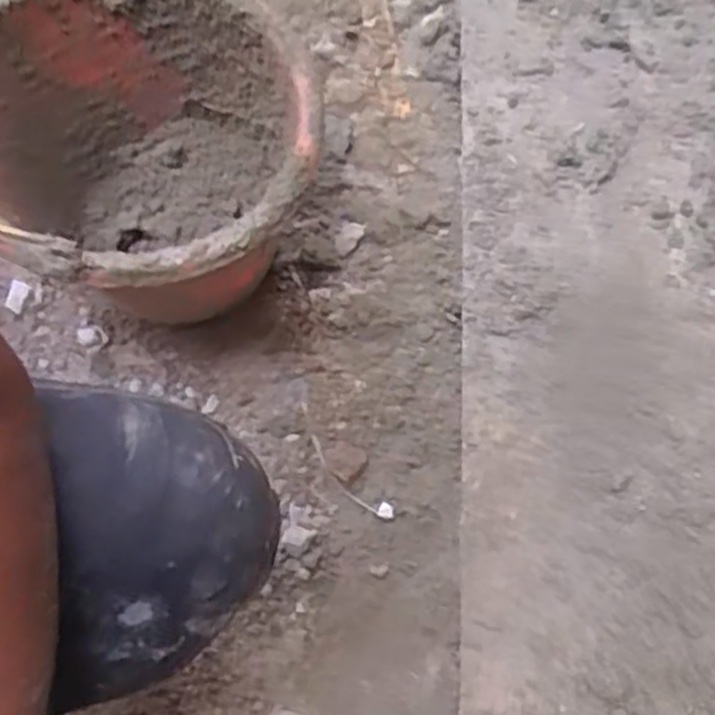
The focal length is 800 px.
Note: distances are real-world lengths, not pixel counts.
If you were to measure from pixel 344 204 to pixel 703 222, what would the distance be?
343 mm

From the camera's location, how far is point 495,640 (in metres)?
0.581

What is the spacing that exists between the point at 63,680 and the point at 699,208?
61.7 cm

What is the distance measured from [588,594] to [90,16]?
0.610 meters

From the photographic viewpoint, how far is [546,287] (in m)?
0.698

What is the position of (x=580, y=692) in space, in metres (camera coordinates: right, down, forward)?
(0.162, 0.244, 0.545)

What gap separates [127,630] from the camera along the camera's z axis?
1.293 ft

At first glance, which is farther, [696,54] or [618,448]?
[696,54]

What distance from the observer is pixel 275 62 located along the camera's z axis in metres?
0.680

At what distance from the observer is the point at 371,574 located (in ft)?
2.200

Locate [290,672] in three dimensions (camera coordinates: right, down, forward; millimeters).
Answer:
(-58, 268, 659)

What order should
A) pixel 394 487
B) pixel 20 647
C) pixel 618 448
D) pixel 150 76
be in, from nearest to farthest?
pixel 20 647
pixel 618 448
pixel 394 487
pixel 150 76

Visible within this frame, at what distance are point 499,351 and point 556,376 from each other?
5.3cm

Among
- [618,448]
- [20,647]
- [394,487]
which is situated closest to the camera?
[20,647]

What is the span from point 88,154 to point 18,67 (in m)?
0.110

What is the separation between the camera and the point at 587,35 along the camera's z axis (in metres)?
0.804

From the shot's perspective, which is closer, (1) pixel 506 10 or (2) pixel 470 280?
(2) pixel 470 280

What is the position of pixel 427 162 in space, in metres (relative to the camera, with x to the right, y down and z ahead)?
(0.073, -0.192, 0.843)

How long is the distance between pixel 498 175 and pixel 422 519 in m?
0.322

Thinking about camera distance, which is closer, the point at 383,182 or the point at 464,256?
the point at 464,256

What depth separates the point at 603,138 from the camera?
756mm

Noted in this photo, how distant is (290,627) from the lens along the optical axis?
0.673m

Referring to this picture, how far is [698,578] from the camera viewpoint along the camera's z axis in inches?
22.32
